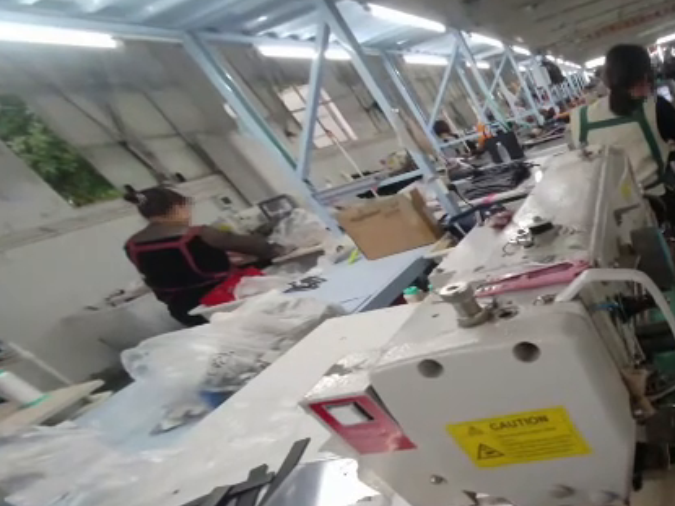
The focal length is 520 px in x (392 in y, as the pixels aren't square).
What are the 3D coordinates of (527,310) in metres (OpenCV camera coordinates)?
(0.085, 0.035, 0.238)

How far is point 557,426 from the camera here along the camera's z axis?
8.55 inches

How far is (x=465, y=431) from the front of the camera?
0.242 metres

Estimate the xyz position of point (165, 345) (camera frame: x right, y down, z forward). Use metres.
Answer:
(-0.379, 0.302, 1.487)

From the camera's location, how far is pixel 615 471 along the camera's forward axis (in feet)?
0.705

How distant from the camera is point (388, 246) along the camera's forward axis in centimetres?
216.5

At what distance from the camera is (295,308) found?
4.961 feet

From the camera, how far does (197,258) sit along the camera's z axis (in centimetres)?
308.6

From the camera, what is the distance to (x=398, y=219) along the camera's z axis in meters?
2.081

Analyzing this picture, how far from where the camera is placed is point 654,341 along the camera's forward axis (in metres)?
0.475

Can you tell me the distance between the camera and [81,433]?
1.328 metres

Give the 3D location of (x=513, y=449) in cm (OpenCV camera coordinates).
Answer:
(7.8, 12.7, 23.4)
